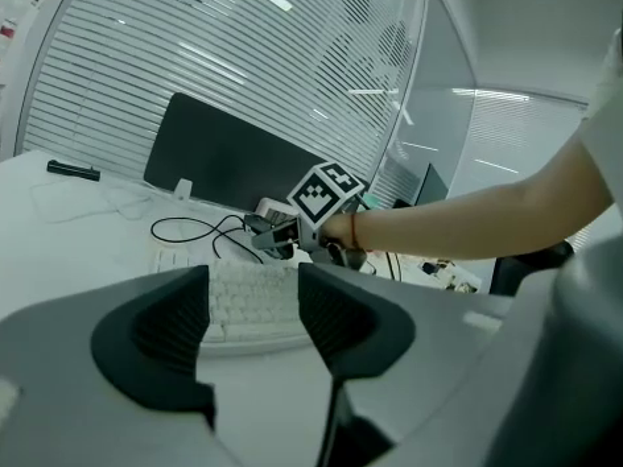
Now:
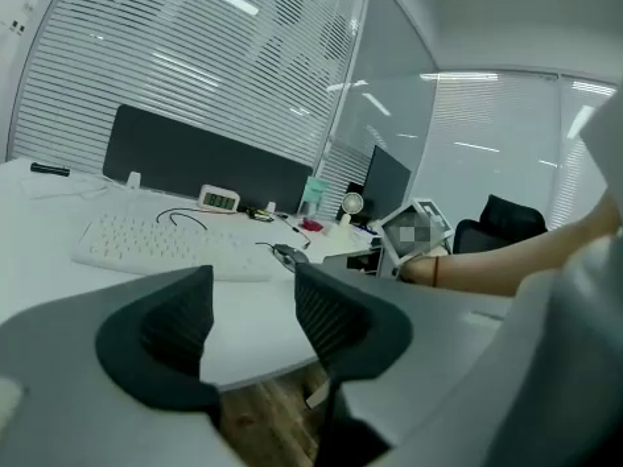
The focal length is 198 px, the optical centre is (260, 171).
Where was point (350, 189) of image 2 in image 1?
[396, 206]
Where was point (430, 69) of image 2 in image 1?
[469, 84]
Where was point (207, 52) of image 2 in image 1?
[276, 40]
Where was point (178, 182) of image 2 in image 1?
[232, 193]
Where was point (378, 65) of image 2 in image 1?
[430, 76]
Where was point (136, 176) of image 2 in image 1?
[187, 184]
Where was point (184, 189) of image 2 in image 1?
[239, 202]
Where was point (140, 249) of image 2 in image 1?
[238, 313]
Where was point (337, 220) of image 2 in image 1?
hidden
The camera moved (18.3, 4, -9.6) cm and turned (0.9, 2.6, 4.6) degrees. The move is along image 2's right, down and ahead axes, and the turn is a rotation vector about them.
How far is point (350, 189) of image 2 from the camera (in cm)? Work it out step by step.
Same point in image 1: (396, 206)
Lens distortion: too large to triangulate
Depth by eye ≈ 105.1 cm
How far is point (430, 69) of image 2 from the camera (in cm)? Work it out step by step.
Same point in image 1: (469, 84)
Lens distortion: too large to triangulate
Depth by eye ≈ 145.1 cm
